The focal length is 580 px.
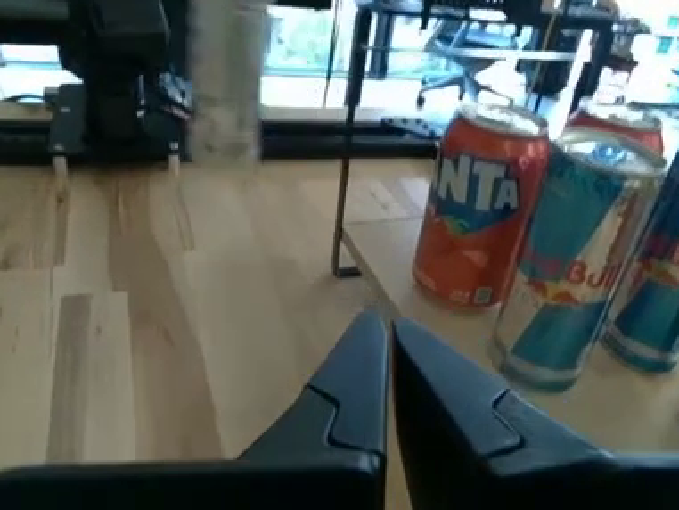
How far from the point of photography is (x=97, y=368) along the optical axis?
13.97 inches

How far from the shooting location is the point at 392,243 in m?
0.44

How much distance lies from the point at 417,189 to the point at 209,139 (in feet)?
0.89

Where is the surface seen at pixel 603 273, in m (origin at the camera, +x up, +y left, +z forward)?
(-0.009, -0.126, 0.274)

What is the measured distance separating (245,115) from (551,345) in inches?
10.56

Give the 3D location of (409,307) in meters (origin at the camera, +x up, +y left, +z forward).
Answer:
(-0.033, -0.045, 0.373)

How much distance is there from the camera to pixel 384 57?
144.06 inches

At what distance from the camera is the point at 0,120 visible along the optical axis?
60.8 cm

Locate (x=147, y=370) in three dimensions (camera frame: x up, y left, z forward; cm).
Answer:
(-7.0, 11.8, 35.9)

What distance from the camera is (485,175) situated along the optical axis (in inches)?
12.57

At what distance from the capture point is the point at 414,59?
3702 mm

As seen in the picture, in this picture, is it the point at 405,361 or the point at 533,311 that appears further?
the point at 533,311

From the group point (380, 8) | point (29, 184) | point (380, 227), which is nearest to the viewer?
point (380, 227)

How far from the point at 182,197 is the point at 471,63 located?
11.189 ft

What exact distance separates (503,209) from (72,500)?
31.5 cm

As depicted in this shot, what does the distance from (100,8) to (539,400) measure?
0.47m

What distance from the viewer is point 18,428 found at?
31.1 cm

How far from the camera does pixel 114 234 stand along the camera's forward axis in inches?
18.98

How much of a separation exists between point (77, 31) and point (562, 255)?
0.47 metres

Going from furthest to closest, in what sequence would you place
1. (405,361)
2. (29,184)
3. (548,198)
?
(29,184) > (548,198) > (405,361)

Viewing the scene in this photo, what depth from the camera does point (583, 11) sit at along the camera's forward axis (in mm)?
2666

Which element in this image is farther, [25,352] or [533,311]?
[25,352]

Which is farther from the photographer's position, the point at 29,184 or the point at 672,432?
the point at 29,184
